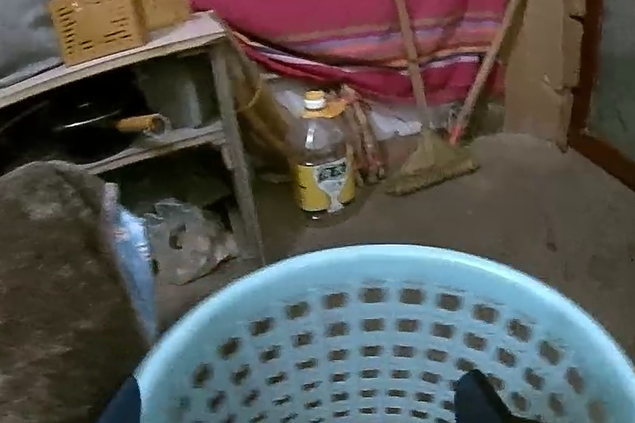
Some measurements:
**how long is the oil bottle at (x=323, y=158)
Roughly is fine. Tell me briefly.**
Looks like 31 cm.

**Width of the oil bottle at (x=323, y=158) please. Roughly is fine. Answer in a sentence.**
I'd put it at 14 cm.

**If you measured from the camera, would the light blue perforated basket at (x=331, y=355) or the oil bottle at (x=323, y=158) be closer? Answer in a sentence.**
That's the light blue perforated basket.

